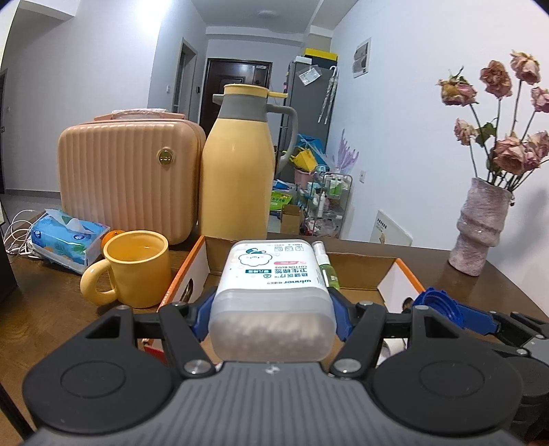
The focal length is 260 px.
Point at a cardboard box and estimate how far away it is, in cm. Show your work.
Pixel: (292, 214)
Edges: (281, 218), (302, 220)
Size in pixels = sqrt((302 - 281)**2 + (220 - 218)**2) = 21 px
Real size ~ 18.1 cm
Depth = focal length * real size / size in pixels = 260 * 18.1 / 21 = 224.1 cm
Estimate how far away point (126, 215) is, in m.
0.424
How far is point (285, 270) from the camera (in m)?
0.140
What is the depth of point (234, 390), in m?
0.051
